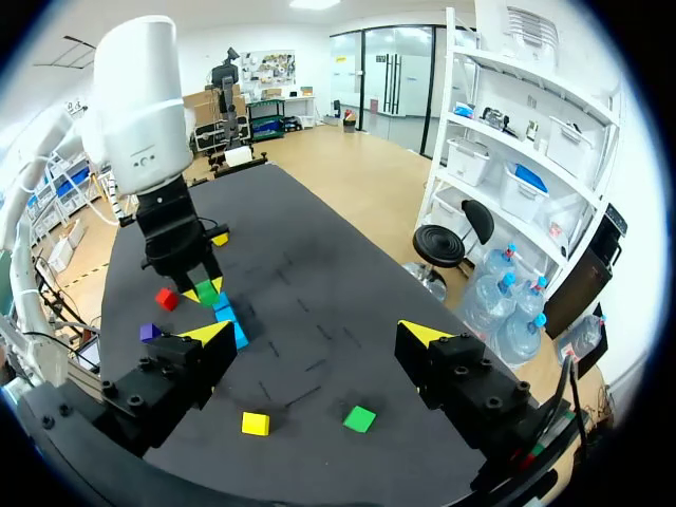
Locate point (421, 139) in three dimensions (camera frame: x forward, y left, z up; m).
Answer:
(2.938, -1.523, 1.646)

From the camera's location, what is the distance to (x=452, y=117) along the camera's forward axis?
1.02 metres

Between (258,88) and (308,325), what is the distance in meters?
4.55

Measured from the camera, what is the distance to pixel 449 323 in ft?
1.14

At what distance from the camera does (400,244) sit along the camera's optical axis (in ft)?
5.32

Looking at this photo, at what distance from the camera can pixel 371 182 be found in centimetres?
233.0

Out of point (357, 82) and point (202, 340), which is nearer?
point (202, 340)

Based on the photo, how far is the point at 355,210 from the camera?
6.328ft

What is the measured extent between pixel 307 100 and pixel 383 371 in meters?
4.92

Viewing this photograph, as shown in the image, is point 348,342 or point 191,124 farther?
point 191,124

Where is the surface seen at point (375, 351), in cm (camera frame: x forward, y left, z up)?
(32.0, -8.2, -16.7)

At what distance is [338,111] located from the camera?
406.4cm

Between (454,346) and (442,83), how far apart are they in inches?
135.61

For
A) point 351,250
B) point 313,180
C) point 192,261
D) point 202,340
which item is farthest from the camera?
point 313,180

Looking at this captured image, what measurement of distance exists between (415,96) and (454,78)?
1992 millimetres

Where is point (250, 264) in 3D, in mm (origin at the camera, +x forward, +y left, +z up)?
(455, 154, -39)

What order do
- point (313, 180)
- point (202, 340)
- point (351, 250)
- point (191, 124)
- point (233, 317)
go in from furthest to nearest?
point (191, 124), point (313, 180), point (351, 250), point (233, 317), point (202, 340)

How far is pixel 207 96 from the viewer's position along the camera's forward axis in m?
2.75

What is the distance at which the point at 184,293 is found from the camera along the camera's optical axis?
28.3 centimetres

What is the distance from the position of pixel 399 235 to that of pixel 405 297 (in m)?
1.39

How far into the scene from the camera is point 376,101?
322.3cm

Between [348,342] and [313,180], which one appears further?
[313,180]

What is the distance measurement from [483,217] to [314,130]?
3.79 metres
